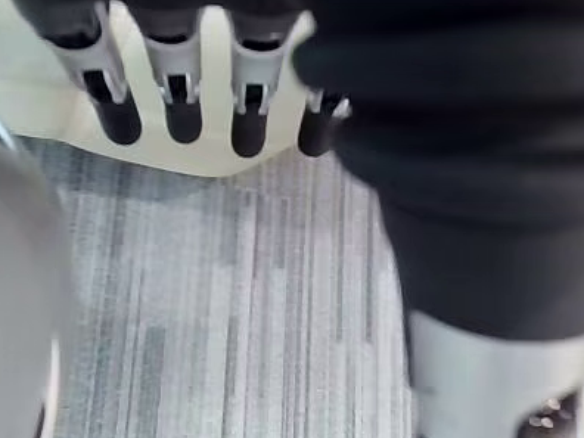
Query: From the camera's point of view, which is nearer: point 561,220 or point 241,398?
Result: point 561,220
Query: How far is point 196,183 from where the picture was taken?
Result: 628 millimetres
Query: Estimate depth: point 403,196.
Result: 81 millimetres
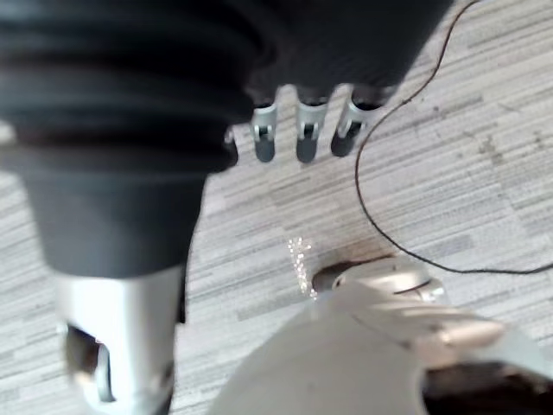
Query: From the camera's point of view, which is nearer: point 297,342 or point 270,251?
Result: point 297,342
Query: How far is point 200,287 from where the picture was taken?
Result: 550 millimetres
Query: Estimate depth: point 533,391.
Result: 106 millimetres
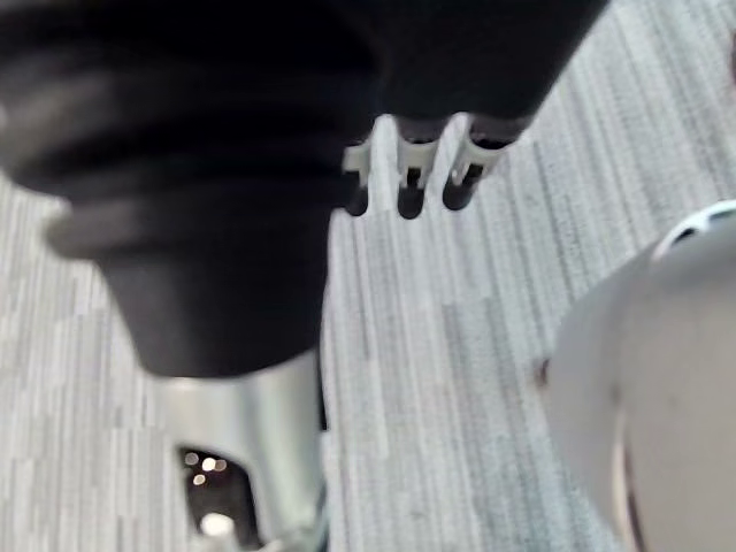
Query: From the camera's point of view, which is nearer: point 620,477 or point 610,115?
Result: point 620,477
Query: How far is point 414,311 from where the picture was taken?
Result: 560 millimetres
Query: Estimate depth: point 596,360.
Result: 195 millimetres
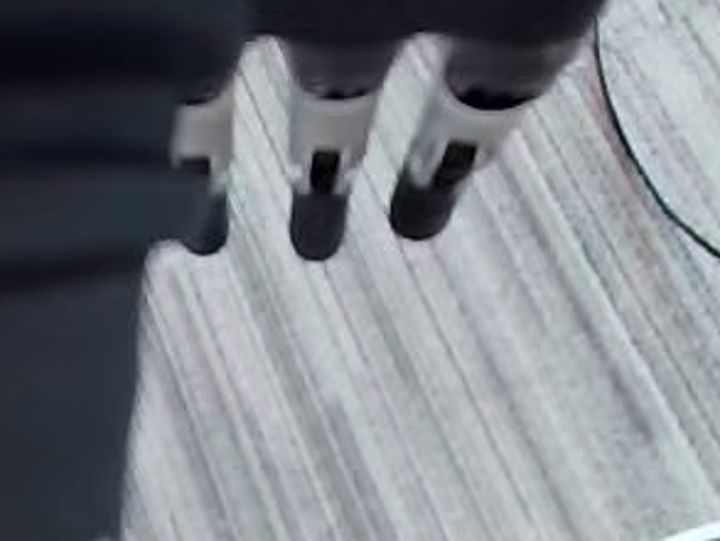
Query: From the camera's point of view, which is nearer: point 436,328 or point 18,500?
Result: point 18,500
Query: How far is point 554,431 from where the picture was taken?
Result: 547 millimetres
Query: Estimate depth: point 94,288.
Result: 88 millimetres
